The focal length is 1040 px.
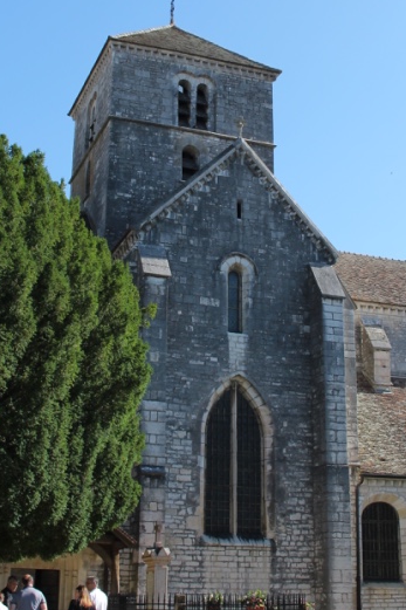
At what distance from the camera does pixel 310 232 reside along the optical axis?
98.9 feet

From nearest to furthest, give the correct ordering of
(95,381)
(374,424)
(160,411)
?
(95,381), (160,411), (374,424)

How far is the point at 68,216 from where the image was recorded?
75.6 ft

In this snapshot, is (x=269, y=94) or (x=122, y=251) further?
(x=269, y=94)

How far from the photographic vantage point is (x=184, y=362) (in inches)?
1086

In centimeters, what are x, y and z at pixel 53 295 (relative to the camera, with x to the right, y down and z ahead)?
(-296, -20, 2084)

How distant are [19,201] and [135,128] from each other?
12151 mm

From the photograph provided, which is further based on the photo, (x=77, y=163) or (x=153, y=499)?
(x=77, y=163)

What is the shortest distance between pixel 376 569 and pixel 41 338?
14.0m

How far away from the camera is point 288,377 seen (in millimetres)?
28849

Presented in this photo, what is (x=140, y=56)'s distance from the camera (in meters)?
33.8

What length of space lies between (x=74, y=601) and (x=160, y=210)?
11825 mm

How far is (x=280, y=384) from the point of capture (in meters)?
28.7

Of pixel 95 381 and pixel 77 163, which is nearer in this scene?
pixel 95 381

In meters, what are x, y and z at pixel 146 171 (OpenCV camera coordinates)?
(-1.78, -4.22, 32.71)

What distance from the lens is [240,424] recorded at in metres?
28.2

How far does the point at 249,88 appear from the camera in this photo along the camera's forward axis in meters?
35.2

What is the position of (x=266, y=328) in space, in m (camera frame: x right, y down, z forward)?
(1.76, 0.64, 28.90)

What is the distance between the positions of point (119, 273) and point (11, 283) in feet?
14.6

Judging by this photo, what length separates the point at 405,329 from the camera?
1488 inches

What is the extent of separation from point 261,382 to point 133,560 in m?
5.88

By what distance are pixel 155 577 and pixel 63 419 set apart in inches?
249

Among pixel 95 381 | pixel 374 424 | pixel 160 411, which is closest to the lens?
pixel 95 381
